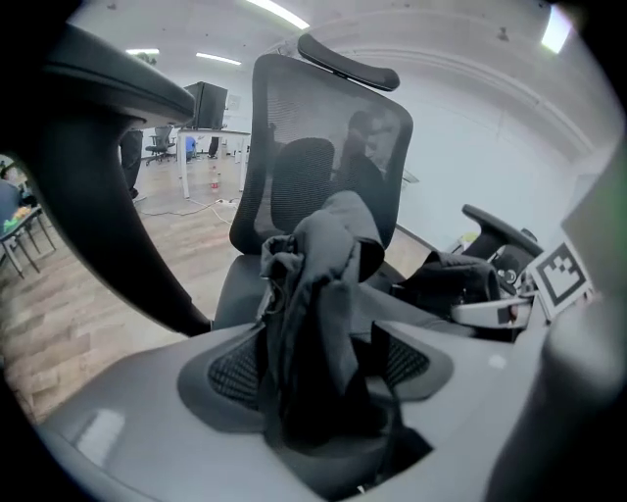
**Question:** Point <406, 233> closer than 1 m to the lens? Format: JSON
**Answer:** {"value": false}

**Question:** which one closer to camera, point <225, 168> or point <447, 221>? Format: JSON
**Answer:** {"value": "point <447, 221>"}

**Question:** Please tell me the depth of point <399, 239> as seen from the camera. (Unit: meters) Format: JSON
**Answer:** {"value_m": 1.93}

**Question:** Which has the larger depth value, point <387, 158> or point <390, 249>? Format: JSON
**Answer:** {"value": "point <390, 249>"}

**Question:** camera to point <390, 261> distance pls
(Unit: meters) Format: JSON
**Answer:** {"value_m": 1.39}

